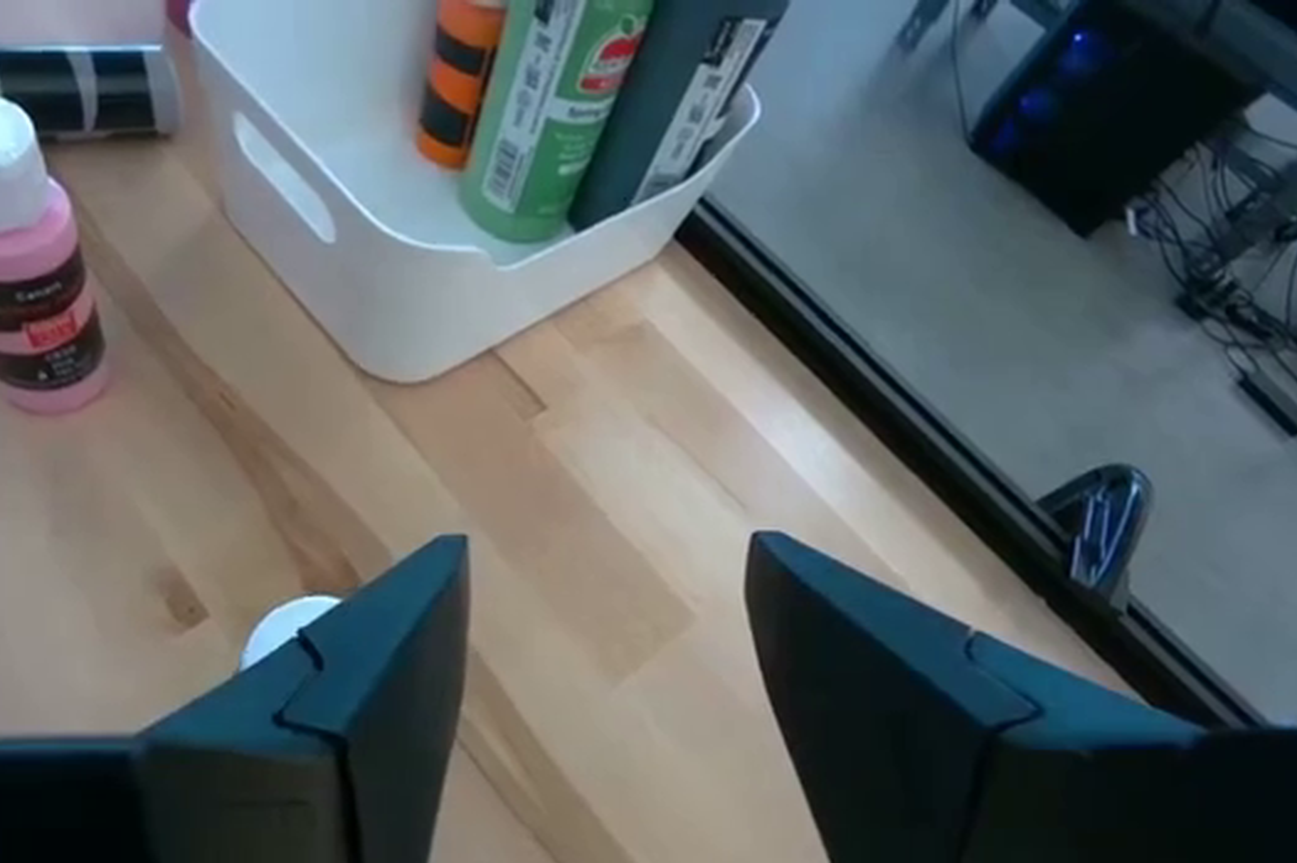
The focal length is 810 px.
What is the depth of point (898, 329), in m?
1.80
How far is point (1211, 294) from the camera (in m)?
2.19
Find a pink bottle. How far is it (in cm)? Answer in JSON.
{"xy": [3, 223], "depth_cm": 19.8}
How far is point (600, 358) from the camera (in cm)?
34.3
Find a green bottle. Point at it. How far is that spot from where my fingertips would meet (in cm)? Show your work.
Where the fingertips would meet: pixel (628, 573), depth ≈ 10.9 cm
Green bottle: pixel (573, 38), depth ≈ 28.0 cm
Forward = object depth − fingertip depth = 28.0 − 10.9 = 17.1 cm
Right of the fingertips ≈ -0.2 cm
Down from the fingertips ≈ -15.8 cm
Total distance = √(forward² + right² + down²) = √(17.1² + (-0.2)² + (-15.8)²) = 23.3 cm
